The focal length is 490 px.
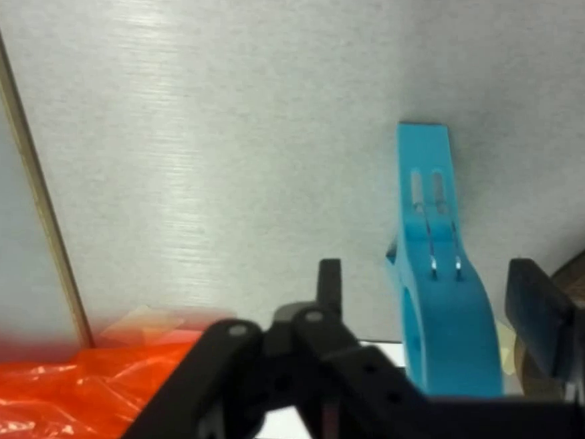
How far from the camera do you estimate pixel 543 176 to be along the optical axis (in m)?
0.22

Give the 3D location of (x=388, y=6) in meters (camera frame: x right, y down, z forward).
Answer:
(0.038, -0.084, 0.191)

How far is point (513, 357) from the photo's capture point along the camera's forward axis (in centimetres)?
28.2

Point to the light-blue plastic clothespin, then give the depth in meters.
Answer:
[449,297], 0.153 meters

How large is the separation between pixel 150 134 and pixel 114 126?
16 millimetres

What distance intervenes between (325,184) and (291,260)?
5.0 centimetres

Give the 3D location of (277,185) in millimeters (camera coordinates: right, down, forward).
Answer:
(-7, -16, 239)

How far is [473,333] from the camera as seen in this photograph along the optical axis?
14.4 centimetres

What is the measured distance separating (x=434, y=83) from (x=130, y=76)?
130mm

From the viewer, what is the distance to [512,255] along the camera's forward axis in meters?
0.24

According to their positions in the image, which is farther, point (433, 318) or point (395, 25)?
point (395, 25)

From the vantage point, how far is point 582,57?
7.51 inches

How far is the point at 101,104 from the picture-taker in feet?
0.75

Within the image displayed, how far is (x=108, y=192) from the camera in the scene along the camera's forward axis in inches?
9.91

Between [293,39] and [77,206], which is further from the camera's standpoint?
[77,206]

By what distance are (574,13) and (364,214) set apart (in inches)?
4.78

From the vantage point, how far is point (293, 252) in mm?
259

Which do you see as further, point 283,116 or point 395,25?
point 283,116
